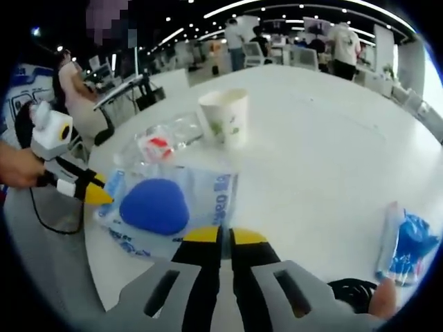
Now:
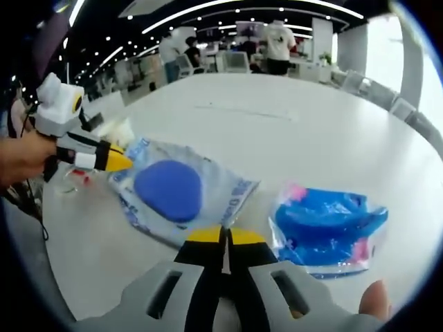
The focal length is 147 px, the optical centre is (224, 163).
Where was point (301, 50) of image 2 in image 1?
[363, 56]
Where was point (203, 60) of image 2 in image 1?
[270, 51]
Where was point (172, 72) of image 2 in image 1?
[237, 59]
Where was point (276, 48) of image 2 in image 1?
[346, 50]
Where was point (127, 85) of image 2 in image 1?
[187, 65]
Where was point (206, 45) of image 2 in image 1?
[270, 36]
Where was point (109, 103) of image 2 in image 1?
[171, 79]
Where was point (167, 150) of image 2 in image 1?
moved
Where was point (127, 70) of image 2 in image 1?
[188, 52]
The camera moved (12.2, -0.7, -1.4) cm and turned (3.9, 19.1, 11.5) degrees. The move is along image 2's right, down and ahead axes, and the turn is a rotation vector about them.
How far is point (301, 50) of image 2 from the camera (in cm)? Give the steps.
Same point in image 1: (363, 56)
Lens distortion: too large to triangulate
Estimated depth: about 336.8 cm
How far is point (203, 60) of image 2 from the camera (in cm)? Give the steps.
Same point in image 1: (270, 51)
Lens distortion: too large to triangulate
Estimated depth: about 242.0 cm
